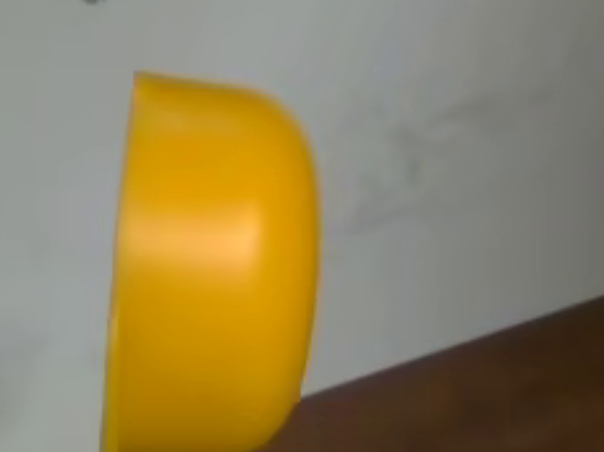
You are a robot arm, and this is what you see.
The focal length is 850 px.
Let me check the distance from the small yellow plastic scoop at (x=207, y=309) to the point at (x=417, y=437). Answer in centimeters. ~51.9 cm
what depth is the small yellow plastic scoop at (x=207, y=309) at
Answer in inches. ~3.6 in
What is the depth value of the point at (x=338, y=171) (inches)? ~20.9 in
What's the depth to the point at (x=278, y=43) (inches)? ~18.6 in
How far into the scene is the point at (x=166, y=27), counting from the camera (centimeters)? ~44.4 cm
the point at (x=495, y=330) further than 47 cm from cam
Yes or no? Yes
